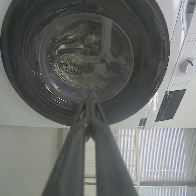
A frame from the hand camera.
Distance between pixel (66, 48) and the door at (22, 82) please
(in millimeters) 184 millimeters
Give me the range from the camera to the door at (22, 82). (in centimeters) 42.0 centimeters
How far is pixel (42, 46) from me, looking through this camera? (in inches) 16.2 inches
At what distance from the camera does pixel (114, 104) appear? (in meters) 0.495 meters
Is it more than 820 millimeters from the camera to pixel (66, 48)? nope
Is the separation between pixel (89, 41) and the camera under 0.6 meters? yep
